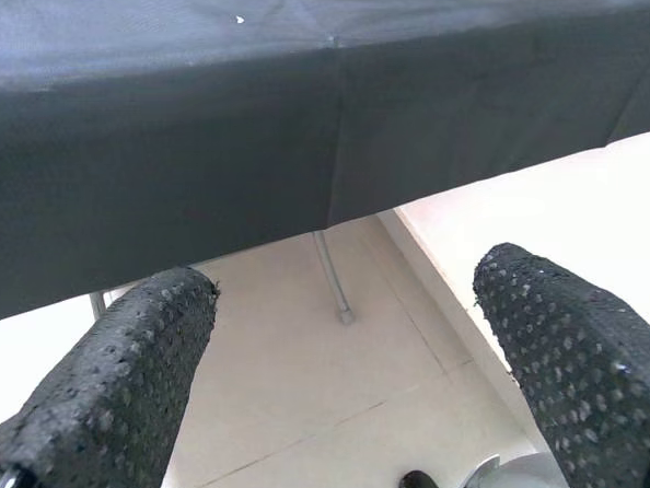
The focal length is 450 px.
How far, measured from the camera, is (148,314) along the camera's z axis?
0.239 ft

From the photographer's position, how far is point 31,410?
2.22 inches

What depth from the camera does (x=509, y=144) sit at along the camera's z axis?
355 mm

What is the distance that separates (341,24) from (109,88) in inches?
5.31

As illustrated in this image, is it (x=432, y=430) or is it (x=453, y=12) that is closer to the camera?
(x=453, y=12)

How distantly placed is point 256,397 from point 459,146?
657 millimetres

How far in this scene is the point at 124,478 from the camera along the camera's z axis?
6.3 centimetres

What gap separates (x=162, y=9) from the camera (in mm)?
244

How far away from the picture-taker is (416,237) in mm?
1001

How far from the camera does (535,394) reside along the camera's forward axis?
0.082 m

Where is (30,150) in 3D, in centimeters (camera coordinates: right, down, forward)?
(-13.4, -4.3, 20.1)

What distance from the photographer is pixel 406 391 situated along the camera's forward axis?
0.864m

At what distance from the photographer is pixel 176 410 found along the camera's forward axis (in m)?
0.079

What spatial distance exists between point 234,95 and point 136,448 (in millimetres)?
193

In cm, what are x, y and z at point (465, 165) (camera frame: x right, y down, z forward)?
(11.1, -6.2, 35.2)

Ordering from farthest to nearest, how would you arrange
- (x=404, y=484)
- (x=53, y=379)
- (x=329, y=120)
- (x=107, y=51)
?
1. (x=404, y=484)
2. (x=329, y=120)
3. (x=107, y=51)
4. (x=53, y=379)

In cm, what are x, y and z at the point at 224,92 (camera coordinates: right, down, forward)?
(-5.0, -7.6, 22.3)

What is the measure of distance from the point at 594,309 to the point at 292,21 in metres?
0.238

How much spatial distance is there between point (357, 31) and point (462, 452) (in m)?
0.788

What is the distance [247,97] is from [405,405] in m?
0.755

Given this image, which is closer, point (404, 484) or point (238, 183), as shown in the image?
point (238, 183)

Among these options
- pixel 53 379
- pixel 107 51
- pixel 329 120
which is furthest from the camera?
pixel 329 120

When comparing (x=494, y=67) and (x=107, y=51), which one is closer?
(x=107, y=51)
